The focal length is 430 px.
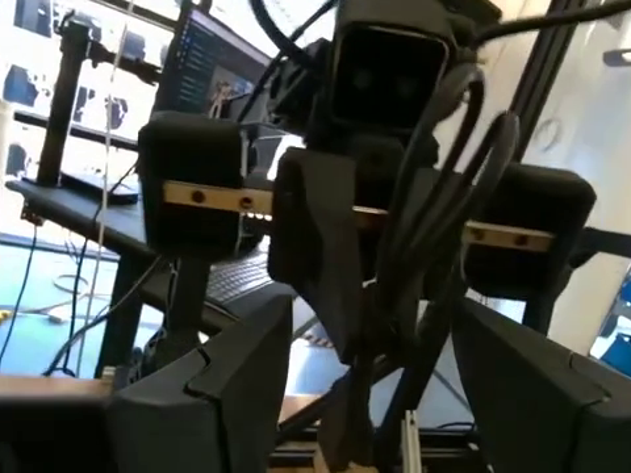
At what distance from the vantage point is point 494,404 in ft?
0.267

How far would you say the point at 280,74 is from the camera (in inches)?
11.78

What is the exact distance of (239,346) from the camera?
0.249 feet

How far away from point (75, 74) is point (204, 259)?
1.065 metres

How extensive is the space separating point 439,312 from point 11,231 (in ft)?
9.332

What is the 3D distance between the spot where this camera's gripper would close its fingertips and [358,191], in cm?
8.5

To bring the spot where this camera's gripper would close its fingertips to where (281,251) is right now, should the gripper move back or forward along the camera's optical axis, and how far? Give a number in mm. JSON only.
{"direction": "forward", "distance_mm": 67}

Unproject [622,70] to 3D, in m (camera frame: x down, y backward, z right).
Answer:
(-1.089, -2.693, 2.010)

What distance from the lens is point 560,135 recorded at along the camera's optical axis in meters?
2.892

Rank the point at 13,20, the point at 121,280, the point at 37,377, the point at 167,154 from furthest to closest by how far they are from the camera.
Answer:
the point at 13,20 > the point at 121,280 > the point at 37,377 > the point at 167,154

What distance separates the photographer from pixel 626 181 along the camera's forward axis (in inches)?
108.62

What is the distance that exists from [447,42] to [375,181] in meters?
0.061

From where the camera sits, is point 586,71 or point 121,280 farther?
point 586,71

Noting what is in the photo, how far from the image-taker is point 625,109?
2713mm

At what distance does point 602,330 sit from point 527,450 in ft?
13.960

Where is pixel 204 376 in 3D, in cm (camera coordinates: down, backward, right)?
(2.1, -6.5, -1.7)

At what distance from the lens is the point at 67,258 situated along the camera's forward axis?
112.08 inches

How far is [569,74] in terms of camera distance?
281.5cm

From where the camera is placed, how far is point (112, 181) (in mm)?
1093

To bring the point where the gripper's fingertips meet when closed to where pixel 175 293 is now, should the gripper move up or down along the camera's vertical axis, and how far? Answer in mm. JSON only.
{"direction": "down", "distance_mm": 49}

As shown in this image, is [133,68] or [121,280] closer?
[121,280]

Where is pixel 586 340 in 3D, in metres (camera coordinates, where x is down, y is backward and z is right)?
(0.799, -3.139, 2.073)

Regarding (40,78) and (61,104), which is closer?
(61,104)

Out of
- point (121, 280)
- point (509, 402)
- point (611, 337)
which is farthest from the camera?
point (611, 337)

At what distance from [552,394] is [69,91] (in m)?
1.222

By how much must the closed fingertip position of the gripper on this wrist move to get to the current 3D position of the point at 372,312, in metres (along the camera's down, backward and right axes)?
(0.001, -0.011, 0.002)

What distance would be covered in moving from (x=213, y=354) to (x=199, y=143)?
0.119 m
